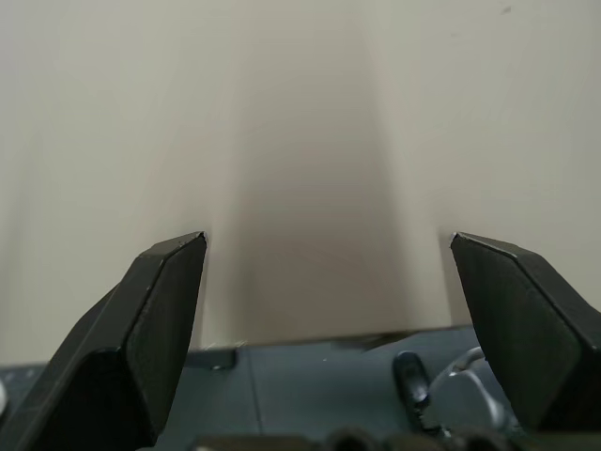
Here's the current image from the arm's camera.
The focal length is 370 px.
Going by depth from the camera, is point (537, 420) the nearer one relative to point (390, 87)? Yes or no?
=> yes
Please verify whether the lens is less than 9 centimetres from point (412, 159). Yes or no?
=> no
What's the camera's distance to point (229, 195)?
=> Roughly 11.1 centimetres.
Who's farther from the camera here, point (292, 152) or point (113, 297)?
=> Point (292, 152) lies farther out.
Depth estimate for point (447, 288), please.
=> That's 10.1 centimetres.
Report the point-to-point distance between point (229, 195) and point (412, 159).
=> Straight line: 5.7 centimetres.
